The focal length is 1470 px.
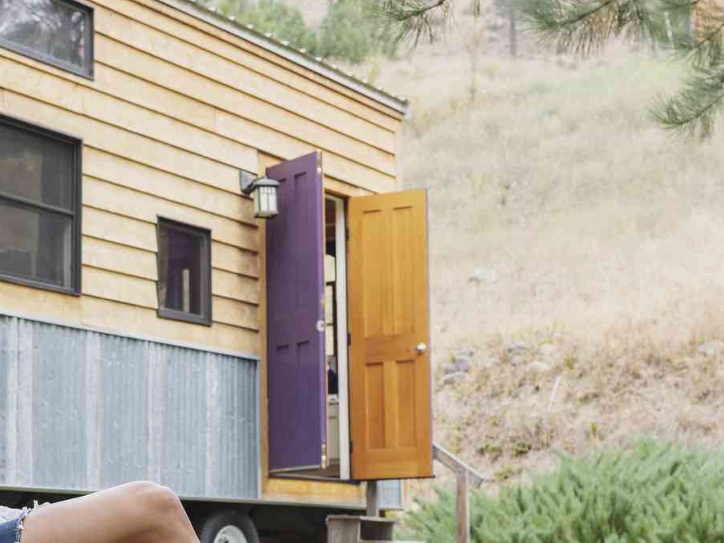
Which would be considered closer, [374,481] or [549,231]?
[374,481]

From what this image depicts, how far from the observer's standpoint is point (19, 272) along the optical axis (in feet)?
25.8

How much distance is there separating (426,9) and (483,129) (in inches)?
1074

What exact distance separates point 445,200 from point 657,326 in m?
9.82

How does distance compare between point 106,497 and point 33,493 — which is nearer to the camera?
point 106,497

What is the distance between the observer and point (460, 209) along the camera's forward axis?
28.2 meters

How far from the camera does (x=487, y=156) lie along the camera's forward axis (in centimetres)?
3117

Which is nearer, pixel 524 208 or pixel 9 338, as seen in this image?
pixel 9 338

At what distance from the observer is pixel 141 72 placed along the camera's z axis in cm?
879

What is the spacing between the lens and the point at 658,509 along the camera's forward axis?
10332mm

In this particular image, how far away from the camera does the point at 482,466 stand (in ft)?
58.8

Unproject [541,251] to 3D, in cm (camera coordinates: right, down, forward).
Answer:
(304, -34, 2486)

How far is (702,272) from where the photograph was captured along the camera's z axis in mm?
21800

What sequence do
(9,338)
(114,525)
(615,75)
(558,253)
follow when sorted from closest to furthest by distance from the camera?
(114,525)
(9,338)
(558,253)
(615,75)

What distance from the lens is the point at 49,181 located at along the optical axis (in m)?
8.10

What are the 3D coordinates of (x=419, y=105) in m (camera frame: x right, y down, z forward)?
(1.39, -3.98, 35.57)

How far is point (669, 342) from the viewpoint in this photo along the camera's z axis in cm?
1912

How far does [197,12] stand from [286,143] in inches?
44.7

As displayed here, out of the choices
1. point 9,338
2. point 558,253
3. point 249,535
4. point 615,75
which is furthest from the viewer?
point 615,75

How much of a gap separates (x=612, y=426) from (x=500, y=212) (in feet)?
34.2

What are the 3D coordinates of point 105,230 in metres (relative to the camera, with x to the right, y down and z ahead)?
(-1.44, -0.23, 8.38)

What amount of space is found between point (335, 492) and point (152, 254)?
244 cm

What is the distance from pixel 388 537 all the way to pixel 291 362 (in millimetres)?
1393
